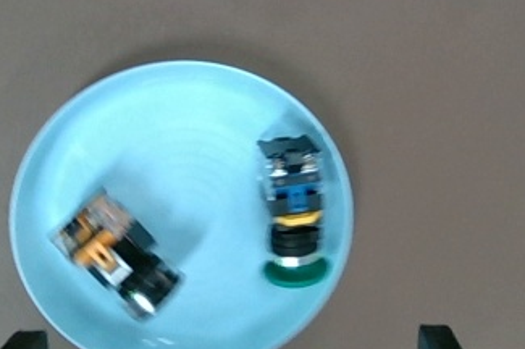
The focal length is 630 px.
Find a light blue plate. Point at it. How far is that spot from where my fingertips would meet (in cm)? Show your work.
Where the fingertips would meet: at (237, 342), depth ≈ 16.4 cm
Light blue plate: at (162, 134), depth ≈ 34.7 cm
Forward = object depth − fingertip depth = 34.7 − 16.4 = 18.3 cm
Right of the fingertips ≈ -5.3 cm
Down from the fingertips ≈ -4.6 cm
Total distance = √(forward² + right² + down²) = √(18.3² + (-5.3)² + (-4.6)²) = 19.6 cm
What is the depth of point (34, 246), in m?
0.342
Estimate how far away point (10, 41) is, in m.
0.327
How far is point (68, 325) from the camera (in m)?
0.350
